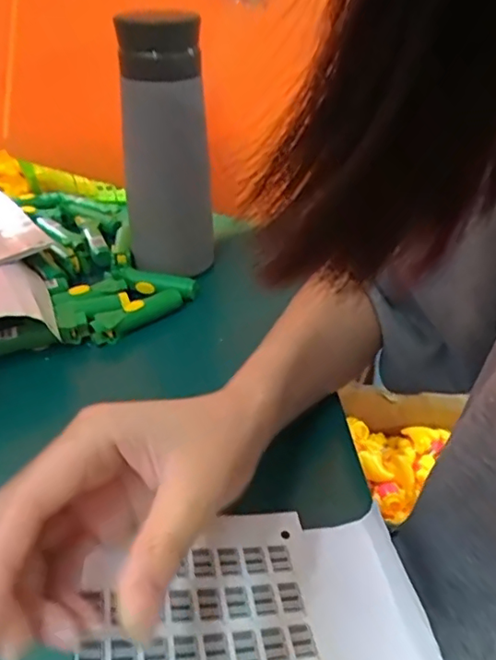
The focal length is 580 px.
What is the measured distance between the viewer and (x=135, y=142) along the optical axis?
1.481 feet

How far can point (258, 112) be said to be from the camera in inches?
20.79

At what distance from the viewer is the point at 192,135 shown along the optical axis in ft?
1.536

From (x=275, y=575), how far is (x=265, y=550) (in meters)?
0.013

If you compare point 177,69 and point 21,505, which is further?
point 177,69

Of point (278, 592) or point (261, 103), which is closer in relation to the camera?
point (278, 592)

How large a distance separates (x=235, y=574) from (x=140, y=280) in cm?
28.0

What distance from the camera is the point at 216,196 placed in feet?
1.714

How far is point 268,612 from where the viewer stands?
0.860 feet

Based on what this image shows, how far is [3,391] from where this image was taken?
1.325 ft

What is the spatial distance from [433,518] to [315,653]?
10.3cm

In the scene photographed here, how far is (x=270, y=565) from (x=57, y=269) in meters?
0.328

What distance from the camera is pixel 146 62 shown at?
423mm

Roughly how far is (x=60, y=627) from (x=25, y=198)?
537 millimetres

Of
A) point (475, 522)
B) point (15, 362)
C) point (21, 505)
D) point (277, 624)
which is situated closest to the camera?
point (21, 505)

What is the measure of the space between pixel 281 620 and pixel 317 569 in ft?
0.111

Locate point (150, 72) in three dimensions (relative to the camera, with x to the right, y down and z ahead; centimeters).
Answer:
(-7.2, -19.0, 42.4)

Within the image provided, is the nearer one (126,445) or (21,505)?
(21,505)

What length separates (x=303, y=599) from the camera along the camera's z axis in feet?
0.888

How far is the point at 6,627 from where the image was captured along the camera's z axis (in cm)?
17.5

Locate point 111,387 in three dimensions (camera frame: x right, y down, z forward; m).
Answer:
(-0.110, 0.046, 0.463)

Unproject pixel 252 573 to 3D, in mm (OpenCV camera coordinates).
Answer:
(2, 117, 276)

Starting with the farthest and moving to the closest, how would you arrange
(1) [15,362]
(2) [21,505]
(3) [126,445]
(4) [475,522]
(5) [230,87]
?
(5) [230,87] → (1) [15,362] → (4) [475,522] → (3) [126,445] → (2) [21,505]
